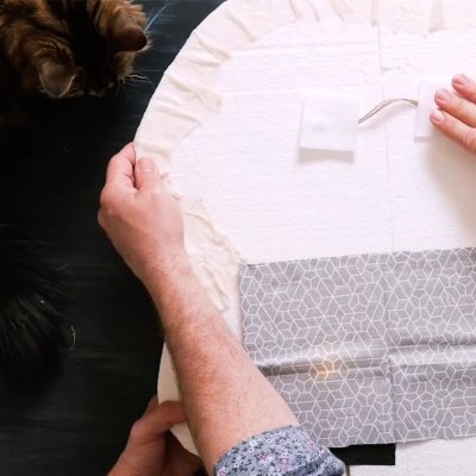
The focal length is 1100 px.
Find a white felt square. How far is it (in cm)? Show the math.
Location: (330, 123)
Opposite edges: (300, 144), (358, 101)
Size in pixels = √((358 − 300)² + (144 − 101)²) = 72 px
Real size ≈ 7.0 cm
Distance = focal length × real size / size in pixels = 1100 × 7.0 / 72 = 106.9 cm
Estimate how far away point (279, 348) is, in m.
1.034
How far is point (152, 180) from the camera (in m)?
1.045
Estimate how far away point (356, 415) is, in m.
1.023
